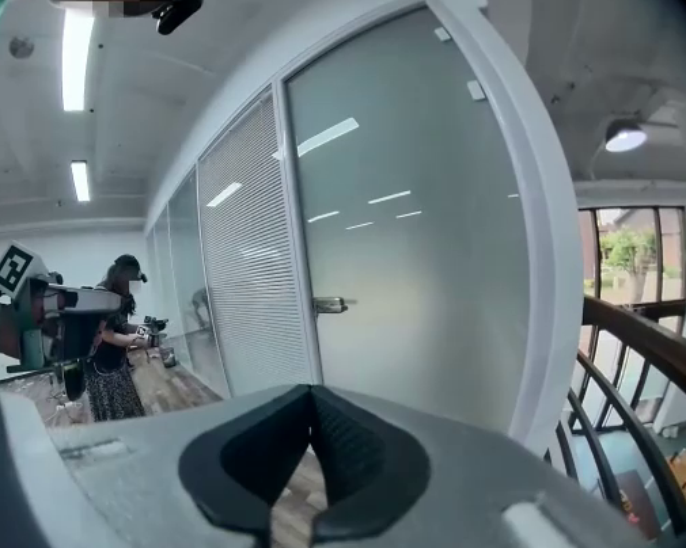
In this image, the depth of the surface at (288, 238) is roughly one thousand one millimetres.
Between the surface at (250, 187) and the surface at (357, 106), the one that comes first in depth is the surface at (357, 106).
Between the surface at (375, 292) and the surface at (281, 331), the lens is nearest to the surface at (375, 292).
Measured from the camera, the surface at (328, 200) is nine hundred three millimetres away.
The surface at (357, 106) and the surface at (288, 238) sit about six hundred ninety-seven millimetres from each other.
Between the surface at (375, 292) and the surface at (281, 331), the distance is six hundred nine millimetres.
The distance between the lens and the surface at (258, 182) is one thousand eighty-five millimetres.
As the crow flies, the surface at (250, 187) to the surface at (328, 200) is five hundred seventy-seven millimetres.
